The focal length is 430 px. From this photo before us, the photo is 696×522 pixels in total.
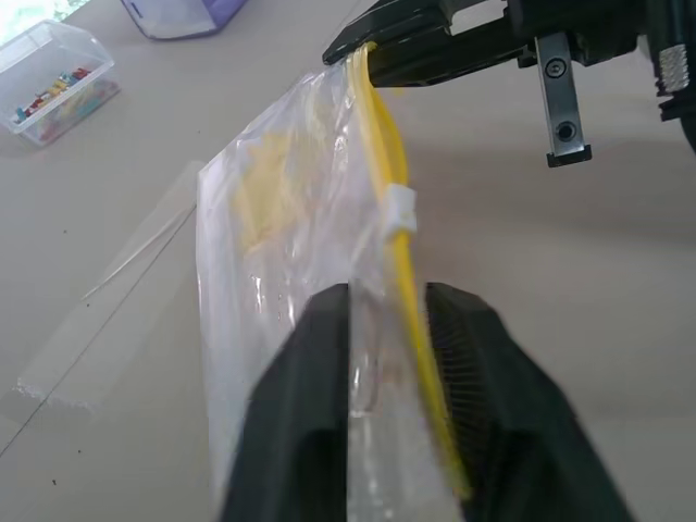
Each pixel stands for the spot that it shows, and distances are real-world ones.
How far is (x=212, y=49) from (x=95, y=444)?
338 mm

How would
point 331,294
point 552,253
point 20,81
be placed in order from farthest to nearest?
point 20,81 → point 552,253 → point 331,294

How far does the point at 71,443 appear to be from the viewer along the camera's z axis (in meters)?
0.192

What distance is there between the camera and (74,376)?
0.699 feet

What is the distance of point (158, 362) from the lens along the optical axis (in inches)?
8.09

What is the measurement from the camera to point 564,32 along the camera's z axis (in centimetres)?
13.9

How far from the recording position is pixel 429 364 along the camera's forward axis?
82 mm

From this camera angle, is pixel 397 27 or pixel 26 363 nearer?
pixel 397 27

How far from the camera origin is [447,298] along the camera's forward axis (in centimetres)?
8.3

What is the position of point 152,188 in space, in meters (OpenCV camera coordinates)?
(-0.130, -0.050, 0.287)

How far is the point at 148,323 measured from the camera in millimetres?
222

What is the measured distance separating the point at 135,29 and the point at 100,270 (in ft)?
1.095

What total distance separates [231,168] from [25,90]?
29.3 centimetres

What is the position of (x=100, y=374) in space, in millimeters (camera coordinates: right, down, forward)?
(-121, 55, 210)

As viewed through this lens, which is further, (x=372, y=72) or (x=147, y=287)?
(x=147, y=287)

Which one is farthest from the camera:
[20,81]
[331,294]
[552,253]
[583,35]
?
[20,81]

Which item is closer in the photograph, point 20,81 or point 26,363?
point 26,363

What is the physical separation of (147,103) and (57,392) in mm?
249

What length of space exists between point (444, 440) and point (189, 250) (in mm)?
205

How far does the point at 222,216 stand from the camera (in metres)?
0.225

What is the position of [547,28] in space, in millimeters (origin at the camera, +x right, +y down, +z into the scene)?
(66, -77, 140)

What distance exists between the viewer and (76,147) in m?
0.347
